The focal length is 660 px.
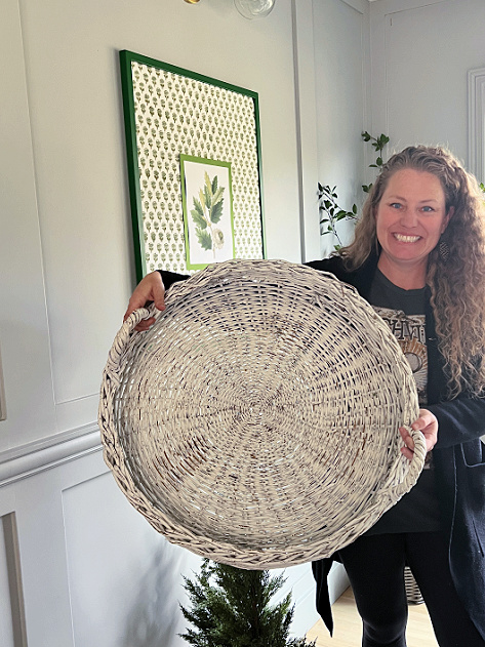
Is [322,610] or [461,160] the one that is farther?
[461,160]

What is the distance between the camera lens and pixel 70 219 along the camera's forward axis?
4.94ft

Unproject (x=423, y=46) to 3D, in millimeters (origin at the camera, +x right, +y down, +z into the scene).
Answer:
(774, -1178, 2795)

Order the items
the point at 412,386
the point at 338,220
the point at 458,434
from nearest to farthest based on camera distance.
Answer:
the point at 412,386, the point at 458,434, the point at 338,220

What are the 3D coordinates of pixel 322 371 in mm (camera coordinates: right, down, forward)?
(151, 91, 1227)

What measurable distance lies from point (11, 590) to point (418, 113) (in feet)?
7.95

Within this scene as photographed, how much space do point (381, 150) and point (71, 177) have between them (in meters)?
1.80

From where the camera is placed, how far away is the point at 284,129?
2.33 meters

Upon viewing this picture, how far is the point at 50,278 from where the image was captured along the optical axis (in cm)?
146

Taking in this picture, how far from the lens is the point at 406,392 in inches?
42.6

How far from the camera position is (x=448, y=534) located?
140 cm

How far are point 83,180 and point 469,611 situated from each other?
130 centimetres

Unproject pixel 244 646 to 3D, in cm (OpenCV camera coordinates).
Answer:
(1, 79, 158)

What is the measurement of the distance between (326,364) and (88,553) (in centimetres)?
77

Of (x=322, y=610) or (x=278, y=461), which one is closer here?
(x=278, y=461)

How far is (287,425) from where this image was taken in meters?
1.24

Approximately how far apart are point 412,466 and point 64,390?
0.82 metres

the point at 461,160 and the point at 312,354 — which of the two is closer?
the point at 312,354

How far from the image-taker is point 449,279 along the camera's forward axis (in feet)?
4.81

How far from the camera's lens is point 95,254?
1.57 m

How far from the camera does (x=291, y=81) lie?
92.9 inches

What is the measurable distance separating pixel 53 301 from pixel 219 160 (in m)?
0.74

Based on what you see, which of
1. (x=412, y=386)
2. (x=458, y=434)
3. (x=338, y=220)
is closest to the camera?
(x=412, y=386)
